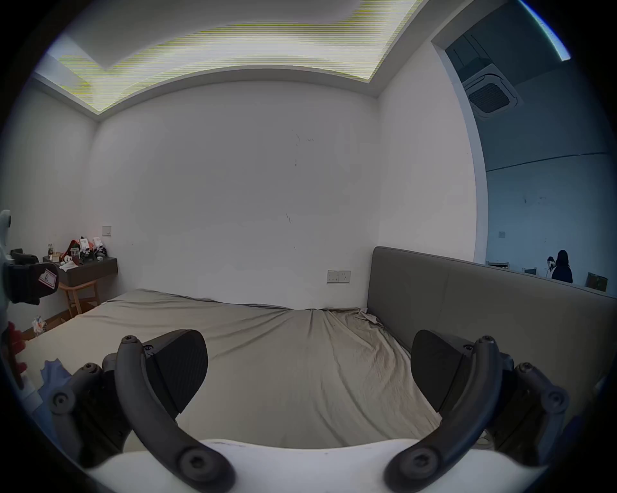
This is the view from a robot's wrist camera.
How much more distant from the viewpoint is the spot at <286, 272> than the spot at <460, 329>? 825 mm
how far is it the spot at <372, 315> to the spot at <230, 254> 1098 mm
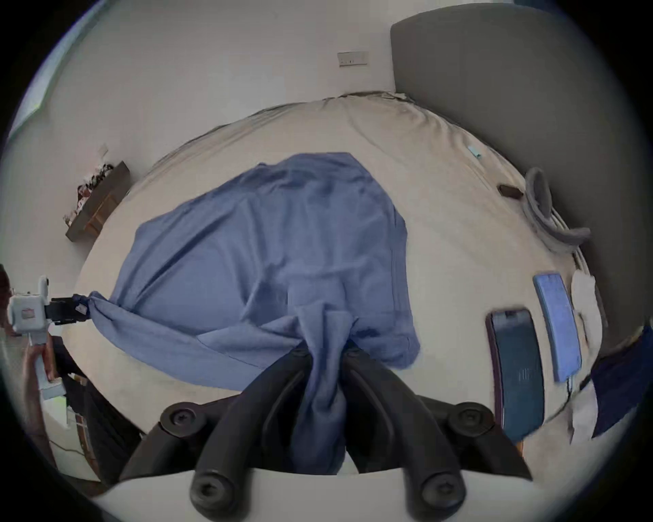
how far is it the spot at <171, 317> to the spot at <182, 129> 1519 mm
